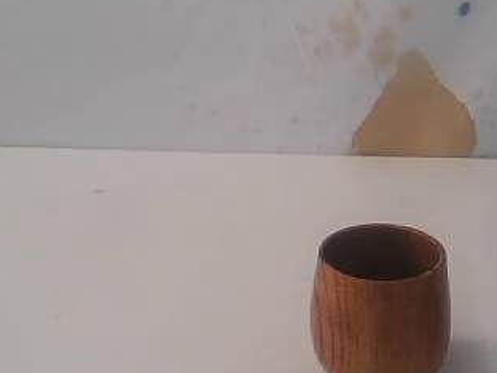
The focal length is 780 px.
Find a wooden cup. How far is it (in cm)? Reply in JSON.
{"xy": [379, 303], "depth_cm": 39.4}
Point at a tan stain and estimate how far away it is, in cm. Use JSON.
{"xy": [414, 120], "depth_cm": 68.6}
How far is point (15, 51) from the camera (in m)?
0.71
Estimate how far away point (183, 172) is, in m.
0.69
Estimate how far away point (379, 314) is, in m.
0.40
